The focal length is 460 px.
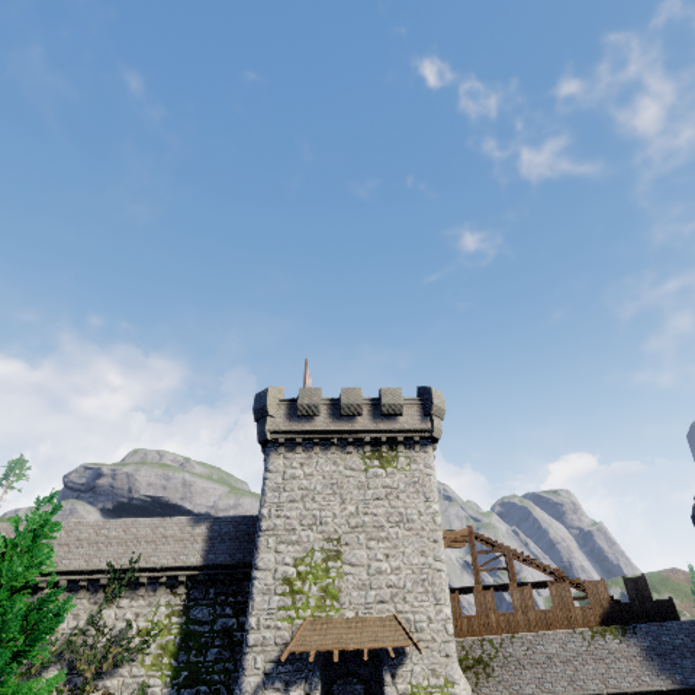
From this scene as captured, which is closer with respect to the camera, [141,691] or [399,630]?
[399,630]

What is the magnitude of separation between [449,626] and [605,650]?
7821 mm

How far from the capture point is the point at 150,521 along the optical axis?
28332 mm

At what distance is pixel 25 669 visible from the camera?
24970mm

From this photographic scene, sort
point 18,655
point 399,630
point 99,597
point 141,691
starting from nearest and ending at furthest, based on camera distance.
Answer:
point 18,655 < point 399,630 < point 141,691 < point 99,597

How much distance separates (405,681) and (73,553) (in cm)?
1866

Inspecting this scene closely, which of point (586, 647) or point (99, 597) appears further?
point (99, 597)

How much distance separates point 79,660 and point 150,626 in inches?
123

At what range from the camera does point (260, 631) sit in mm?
23007

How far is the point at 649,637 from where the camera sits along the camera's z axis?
2232 cm

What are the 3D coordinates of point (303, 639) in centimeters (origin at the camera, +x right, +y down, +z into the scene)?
(-178, 1333, 2235)

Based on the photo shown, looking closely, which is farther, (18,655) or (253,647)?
(253,647)

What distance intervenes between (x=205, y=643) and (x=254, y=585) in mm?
4405

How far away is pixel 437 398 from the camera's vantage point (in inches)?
1154

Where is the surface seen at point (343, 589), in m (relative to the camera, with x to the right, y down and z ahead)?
(-0.01, 12.05, 23.93)

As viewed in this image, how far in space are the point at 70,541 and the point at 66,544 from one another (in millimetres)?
222

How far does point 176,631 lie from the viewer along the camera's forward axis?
2569 cm

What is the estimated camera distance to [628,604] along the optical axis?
935 inches

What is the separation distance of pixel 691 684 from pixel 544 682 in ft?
21.6

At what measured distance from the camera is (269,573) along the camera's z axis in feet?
80.0

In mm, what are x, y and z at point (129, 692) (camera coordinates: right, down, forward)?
(-10107, 16461, 24338)

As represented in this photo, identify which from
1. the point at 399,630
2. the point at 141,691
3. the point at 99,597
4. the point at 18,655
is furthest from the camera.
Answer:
the point at 99,597

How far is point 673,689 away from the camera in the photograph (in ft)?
69.1
